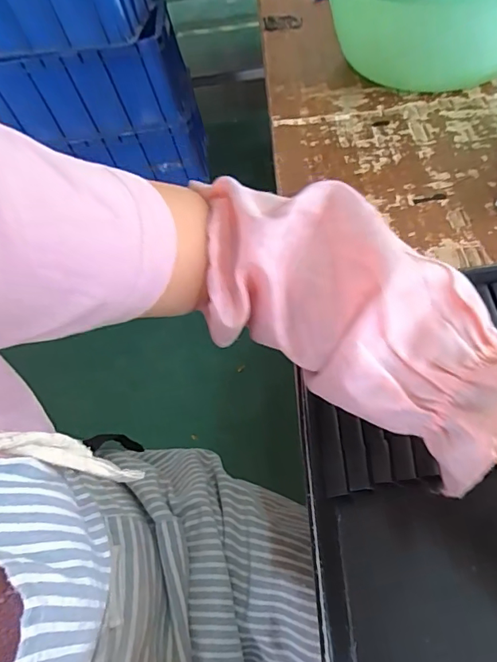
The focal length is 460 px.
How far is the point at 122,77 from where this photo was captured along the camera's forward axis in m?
1.79

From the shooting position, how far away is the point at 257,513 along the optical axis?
1.286 feet

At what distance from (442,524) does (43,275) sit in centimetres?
24.7

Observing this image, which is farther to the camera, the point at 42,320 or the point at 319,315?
the point at 319,315

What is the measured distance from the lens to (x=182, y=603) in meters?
0.34

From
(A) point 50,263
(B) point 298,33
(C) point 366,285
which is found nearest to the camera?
(A) point 50,263

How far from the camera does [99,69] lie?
1.77 meters

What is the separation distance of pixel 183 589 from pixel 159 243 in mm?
272

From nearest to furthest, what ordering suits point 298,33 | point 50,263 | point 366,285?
point 50,263, point 366,285, point 298,33

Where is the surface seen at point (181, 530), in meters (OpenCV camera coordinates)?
(-0.050, 0.173, 0.379)

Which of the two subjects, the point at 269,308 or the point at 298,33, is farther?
the point at 298,33

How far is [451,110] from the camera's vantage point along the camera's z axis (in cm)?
57.6

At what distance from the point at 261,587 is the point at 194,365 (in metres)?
1.08

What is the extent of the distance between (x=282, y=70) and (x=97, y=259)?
592mm

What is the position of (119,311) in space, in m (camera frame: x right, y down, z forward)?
(-0.057, -0.003, 0.247)

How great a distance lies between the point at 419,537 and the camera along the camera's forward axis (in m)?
0.25

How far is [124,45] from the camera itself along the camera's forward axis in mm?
1688

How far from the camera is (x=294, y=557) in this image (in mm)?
356

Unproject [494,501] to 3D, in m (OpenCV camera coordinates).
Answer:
(0.155, 0.109, 0.245)

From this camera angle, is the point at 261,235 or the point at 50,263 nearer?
the point at 50,263

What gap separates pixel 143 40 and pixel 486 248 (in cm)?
158.4

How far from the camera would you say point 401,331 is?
220mm

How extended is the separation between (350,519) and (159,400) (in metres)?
1.17
